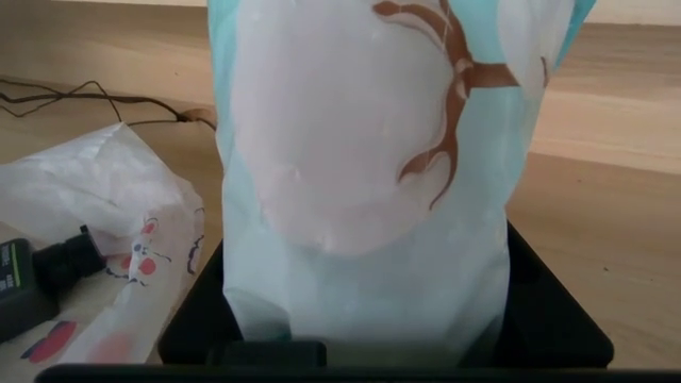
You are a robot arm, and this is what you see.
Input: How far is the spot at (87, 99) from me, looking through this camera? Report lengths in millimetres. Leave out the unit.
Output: 485
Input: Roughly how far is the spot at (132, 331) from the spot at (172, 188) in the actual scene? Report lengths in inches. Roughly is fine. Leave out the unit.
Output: 5
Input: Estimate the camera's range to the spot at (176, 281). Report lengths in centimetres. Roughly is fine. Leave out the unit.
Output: 23
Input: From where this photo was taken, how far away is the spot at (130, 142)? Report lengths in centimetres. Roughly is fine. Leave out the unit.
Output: 30
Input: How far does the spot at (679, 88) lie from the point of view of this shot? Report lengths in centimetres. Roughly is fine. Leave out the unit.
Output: 27
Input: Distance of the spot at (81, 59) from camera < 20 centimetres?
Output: no
